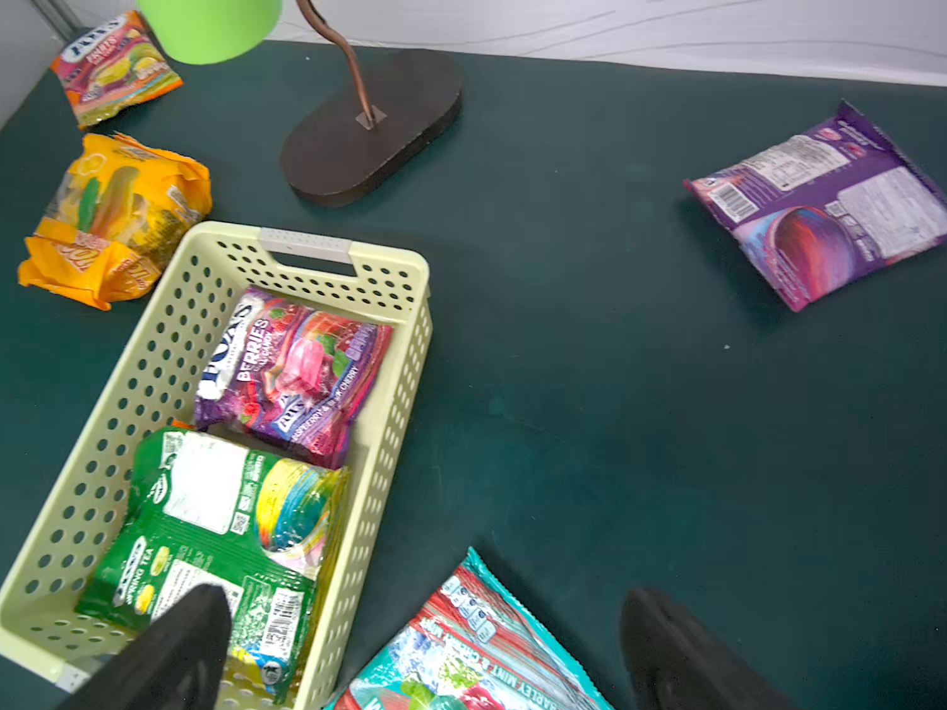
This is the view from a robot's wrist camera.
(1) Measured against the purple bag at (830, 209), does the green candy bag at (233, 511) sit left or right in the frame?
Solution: Left
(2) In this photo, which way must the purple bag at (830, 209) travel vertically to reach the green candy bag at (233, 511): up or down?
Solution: Down
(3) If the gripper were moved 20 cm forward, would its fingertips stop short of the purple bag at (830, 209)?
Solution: Yes
